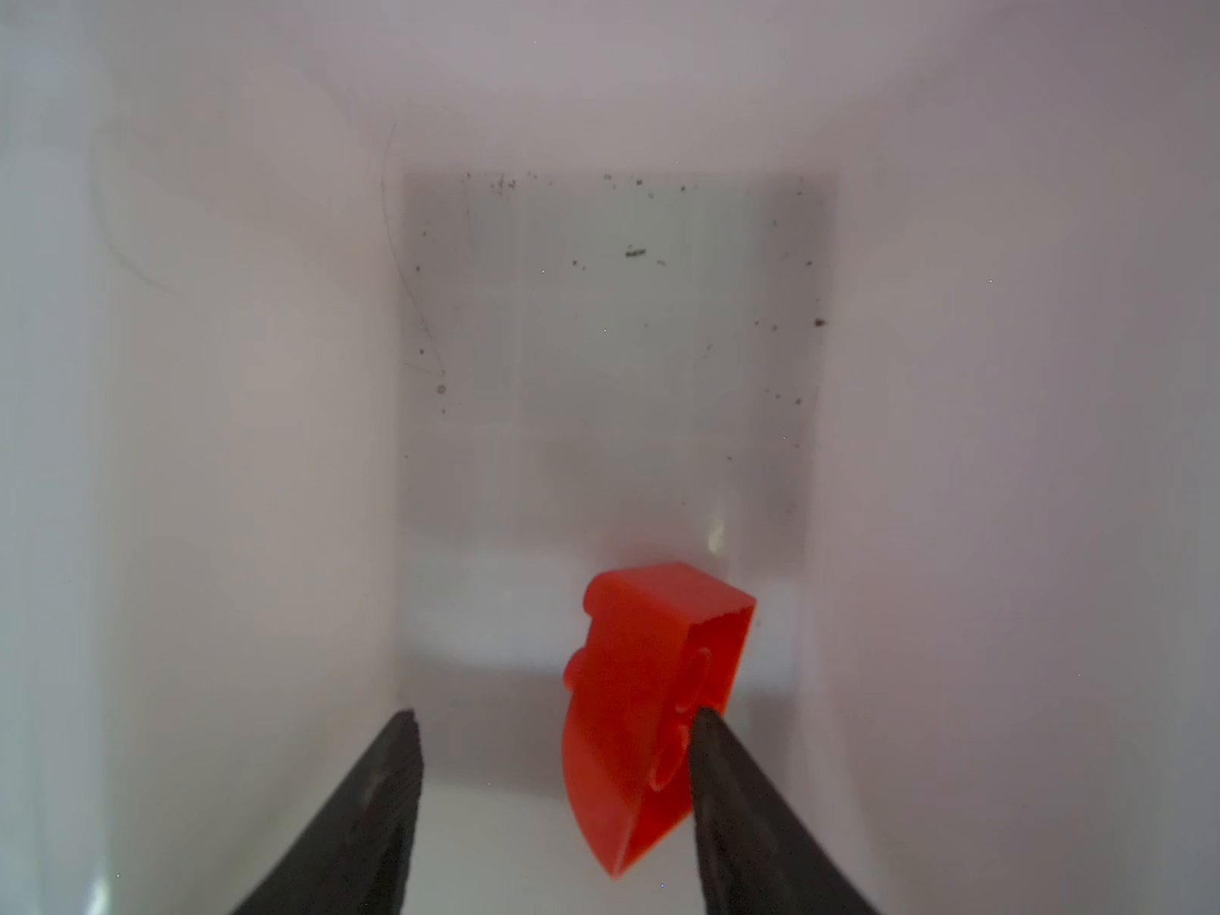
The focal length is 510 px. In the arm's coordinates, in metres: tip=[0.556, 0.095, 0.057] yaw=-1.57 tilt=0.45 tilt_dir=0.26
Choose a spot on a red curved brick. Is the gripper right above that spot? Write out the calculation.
Red curved brick: pixel (646, 714)
Going straight down, the gripper lands at: (562, 655)
Offset right in the picture ≈ 0.019 m
Offset up in the picture ≈ 0.006 m (measured in the arm's xy plane; from this camera angle, the point appears below the landing spot)
Picture right, in the arm's axes = (cos(yaw), sin(yaw)) = (cos(-1.57), sin(-1.57)) = (0.001, -1.000)
Picture up, in the arm's axes = (-sin(yaw), cos(yaw)) = (1.000, 0.001)
Move = offset right · picture right + offset up · picture up = 0.019 · (0.001, -1.000) + 0.006 · (1.000, 0.001) = (0.006, -0.019) m
Target = tip + move = (0.556, 0.095) + (0.006, -0.019) = (0.562, 0.076) m
Distance to move = √(0.006² + (-0.019)²) = 0.01992 m
Lined up (within 0.02 m)? 0.01992 < 0.02, so yes
